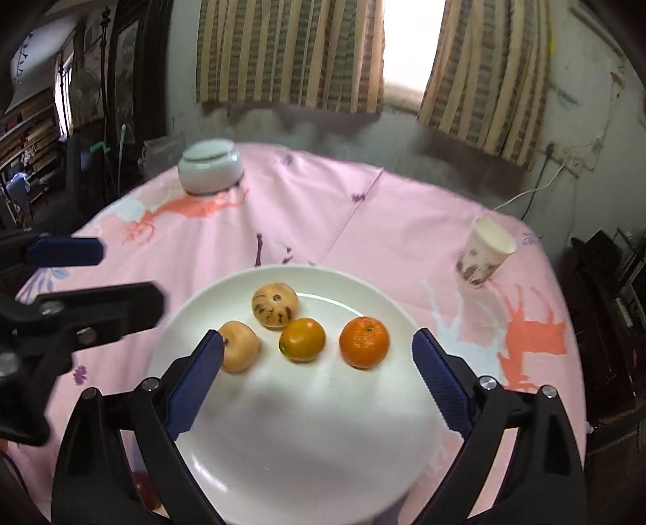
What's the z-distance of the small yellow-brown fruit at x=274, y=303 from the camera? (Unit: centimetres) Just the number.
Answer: 22.5
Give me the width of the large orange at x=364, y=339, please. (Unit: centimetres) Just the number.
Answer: 4.3
